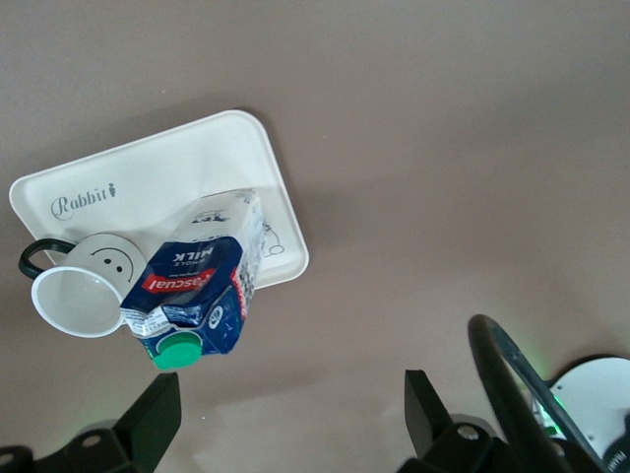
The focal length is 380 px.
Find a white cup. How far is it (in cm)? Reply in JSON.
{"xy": [77, 295], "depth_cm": 44.4}
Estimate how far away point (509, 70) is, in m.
0.40
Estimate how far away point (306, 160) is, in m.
0.43
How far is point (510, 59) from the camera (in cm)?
39.2
